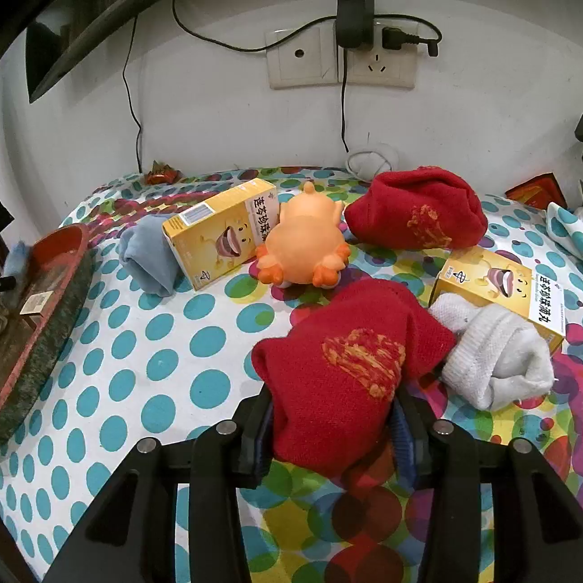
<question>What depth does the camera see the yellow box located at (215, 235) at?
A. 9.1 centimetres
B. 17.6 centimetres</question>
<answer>B. 17.6 centimetres</answer>
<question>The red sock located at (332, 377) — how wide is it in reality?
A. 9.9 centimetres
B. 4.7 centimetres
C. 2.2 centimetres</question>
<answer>B. 4.7 centimetres</answer>
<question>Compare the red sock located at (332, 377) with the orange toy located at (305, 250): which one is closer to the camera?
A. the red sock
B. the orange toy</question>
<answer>A. the red sock</answer>
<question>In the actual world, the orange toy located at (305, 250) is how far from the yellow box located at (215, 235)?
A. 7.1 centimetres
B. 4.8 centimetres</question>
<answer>A. 7.1 centimetres</answer>
